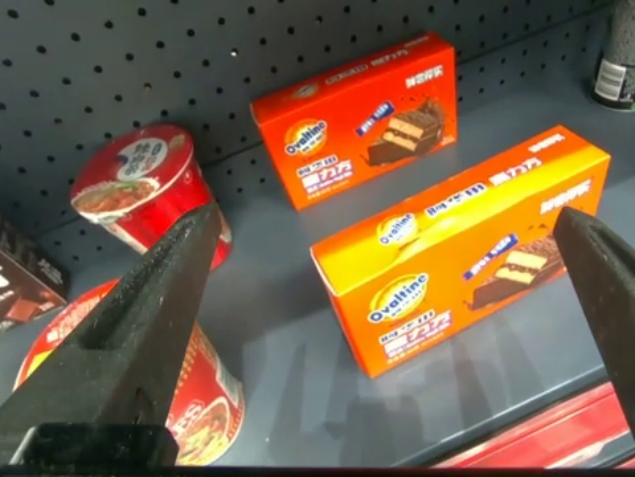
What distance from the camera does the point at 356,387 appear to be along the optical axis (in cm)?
28.8

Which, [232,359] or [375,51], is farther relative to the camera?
[375,51]

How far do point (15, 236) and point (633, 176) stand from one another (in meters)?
0.52

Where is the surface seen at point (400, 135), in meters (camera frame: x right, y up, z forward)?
(0.076, 0.094, 0.396)

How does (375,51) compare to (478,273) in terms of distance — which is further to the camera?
(375,51)

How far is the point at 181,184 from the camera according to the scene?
326mm

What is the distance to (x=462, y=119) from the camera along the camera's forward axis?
1.450 ft

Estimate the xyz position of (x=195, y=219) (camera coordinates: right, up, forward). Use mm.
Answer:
(-31, 5, 113)

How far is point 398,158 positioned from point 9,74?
30.8 cm

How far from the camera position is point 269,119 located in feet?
1.15

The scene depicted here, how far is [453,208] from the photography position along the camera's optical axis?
0.23 m

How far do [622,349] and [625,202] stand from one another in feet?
1.01

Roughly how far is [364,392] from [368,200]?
0.18 meters

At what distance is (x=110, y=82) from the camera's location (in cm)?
34.5

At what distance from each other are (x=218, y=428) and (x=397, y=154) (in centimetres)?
27.6

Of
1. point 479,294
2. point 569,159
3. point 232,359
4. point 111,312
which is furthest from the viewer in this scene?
point 232,359

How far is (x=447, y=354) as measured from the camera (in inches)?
11.23

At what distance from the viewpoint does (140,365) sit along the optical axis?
0.262 ft

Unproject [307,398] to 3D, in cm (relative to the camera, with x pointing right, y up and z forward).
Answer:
(-0.6, -10.7, 29.2)

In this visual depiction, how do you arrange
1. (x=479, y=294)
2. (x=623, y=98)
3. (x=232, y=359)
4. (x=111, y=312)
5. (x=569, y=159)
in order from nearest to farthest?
(x=111, y=312) → (x=569, y=159) → (x=479, y=294) → (x=232, y=359) → (x=623, y=98)

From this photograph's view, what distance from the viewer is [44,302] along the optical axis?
1.340 ft

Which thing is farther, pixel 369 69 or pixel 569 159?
pixel 369 69

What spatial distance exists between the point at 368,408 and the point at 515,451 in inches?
3.58
